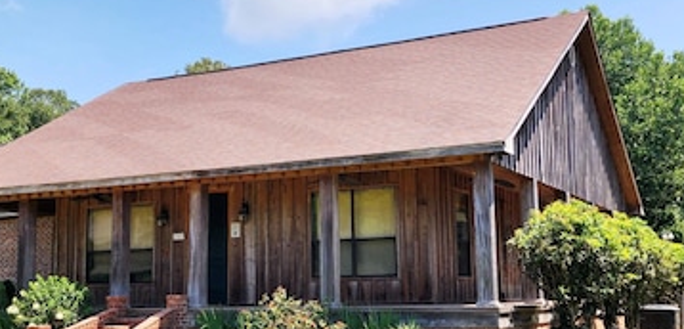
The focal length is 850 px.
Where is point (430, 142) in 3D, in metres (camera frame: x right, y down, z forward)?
(1.38, -0.34, 13.19)

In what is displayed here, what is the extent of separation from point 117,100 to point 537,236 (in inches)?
522

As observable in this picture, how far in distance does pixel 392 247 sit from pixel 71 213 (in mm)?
7707

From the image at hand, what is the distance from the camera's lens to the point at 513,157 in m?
14.4

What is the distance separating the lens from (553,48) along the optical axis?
1732 cm

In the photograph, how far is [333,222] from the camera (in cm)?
1403

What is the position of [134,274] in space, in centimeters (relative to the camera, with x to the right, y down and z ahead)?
(-438, 232, 1772)

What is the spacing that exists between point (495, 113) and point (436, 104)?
169 centimetres

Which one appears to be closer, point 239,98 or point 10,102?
point 239,98

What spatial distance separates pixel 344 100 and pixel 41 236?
9.07 meters

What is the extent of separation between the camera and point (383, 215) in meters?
15.5

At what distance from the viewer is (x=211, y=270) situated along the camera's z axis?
16.8m

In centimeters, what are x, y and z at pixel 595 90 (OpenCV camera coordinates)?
(621, -180, 2092)

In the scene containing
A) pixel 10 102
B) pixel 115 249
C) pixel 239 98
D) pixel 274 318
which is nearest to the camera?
pixel 274 318

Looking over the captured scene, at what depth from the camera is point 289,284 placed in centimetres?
1602

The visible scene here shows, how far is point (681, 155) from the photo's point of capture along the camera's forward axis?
3417cm

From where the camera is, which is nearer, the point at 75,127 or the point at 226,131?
the point at 226,131

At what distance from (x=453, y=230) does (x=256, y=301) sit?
156 inches

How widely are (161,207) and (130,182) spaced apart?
2226 mm

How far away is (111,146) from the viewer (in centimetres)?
1822

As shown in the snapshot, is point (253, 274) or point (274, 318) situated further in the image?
point (253, 274)

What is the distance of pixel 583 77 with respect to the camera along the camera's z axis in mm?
20317

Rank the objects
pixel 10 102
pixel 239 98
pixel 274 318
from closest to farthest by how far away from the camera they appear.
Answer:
pixel 274 318, pixel 239 98, pixel 10 102
